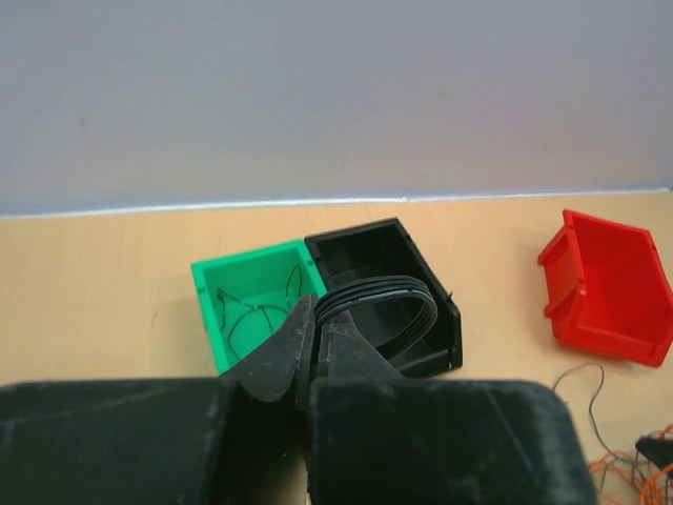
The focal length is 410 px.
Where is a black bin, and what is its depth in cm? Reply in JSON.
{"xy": [380, 247], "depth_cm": 50.9}
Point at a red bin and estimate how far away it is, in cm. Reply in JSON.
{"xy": [608, 307], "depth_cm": 55.0}
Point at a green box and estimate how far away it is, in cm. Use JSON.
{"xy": [248, 291], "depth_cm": 46.9}
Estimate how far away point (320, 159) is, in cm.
54.6
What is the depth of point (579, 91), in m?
0.534
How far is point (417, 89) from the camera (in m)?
0.488
